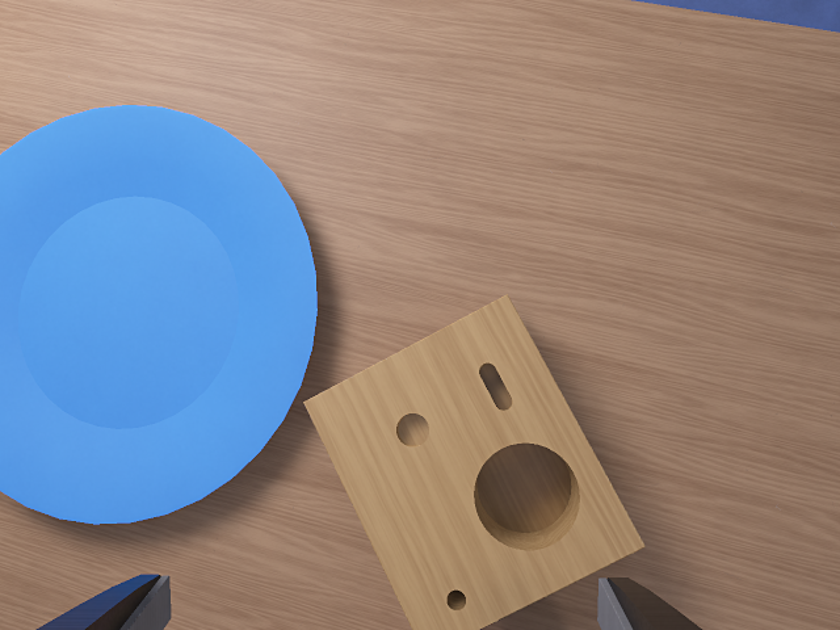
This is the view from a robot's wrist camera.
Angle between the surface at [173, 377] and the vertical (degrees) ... 90
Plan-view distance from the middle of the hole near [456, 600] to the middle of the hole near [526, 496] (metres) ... 0.063
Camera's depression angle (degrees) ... 81
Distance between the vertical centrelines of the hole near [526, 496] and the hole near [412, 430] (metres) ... 0.066
